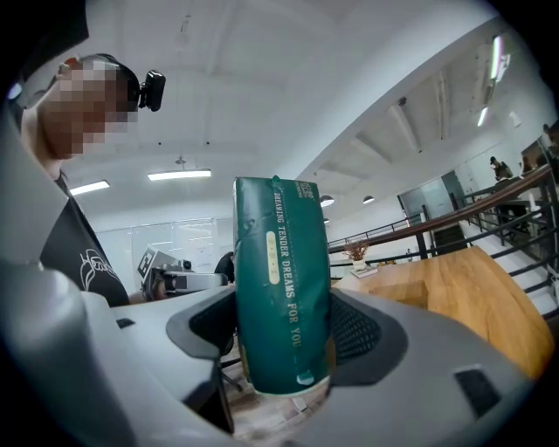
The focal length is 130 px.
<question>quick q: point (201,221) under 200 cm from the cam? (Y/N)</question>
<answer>N</answer>
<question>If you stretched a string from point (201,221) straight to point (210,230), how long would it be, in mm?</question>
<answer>Roughly 334 mm.</answer>
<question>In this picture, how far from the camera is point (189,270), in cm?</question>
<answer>Its depth is about 22.1 cm.</answer>
